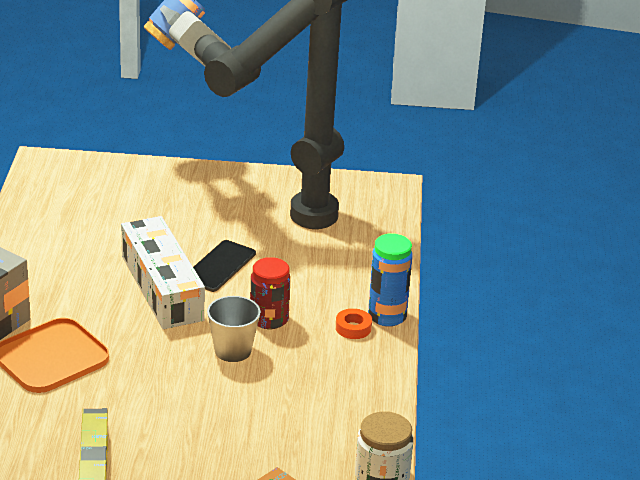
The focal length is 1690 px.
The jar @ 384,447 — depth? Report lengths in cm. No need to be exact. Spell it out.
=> two hundred forty-one centimetres
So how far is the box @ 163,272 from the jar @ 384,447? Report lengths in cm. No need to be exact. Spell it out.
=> fifty-six centimetres
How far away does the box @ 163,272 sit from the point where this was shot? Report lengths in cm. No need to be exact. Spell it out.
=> two hundred seventy-eight centimetres
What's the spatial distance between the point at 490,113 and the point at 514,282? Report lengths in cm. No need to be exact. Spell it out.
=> ninety-one centimetres
